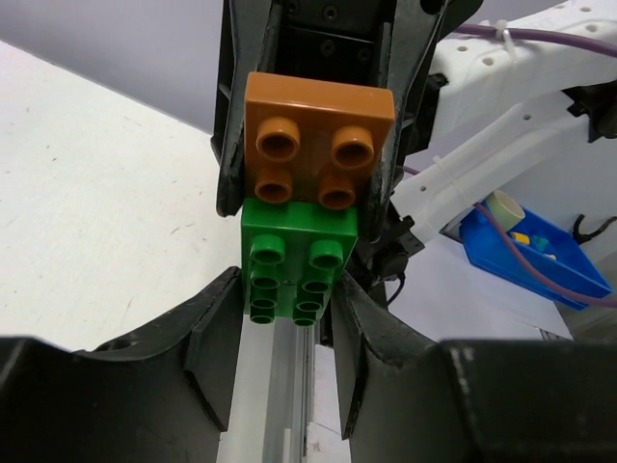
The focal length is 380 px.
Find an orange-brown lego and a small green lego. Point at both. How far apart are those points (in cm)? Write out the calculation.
Orange-brown lego: pixel (315, 134), depth ≈ 8.1 cm
Small green lego: pixel (299, 245), depth ≈ 10.6 cm
Difference across the image ≈ 2.5 cm
Depth difference = 10.6 - 8.1 = 2.5 cm
Total distance = √(difference across the image² + depth difference²) = √(2.5² + 2.5²) = 3.5 cm
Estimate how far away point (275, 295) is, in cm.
13.5
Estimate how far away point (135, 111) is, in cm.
57.7
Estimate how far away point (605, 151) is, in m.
0.756
